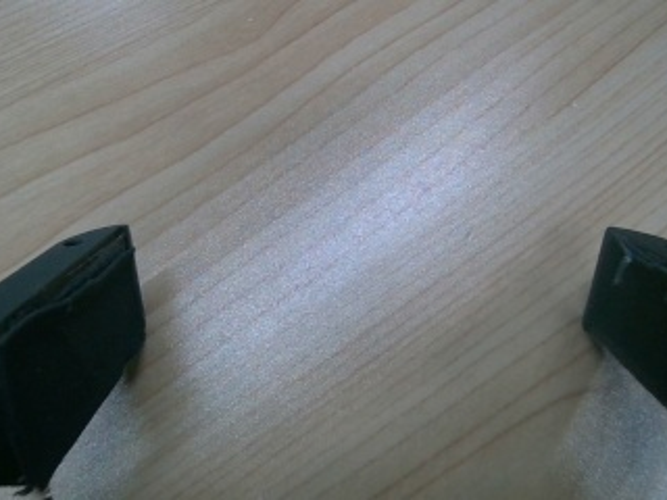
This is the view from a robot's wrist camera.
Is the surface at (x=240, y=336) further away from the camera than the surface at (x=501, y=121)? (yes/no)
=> no
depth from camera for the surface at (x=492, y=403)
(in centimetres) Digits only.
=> 9.3
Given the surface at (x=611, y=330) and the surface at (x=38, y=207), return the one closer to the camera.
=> surface at (x=611, y=330)
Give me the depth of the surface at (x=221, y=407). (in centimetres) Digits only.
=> 9.2
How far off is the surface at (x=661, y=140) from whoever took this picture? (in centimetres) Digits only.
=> 11.8
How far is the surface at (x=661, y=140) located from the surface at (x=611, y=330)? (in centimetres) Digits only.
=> 6.9
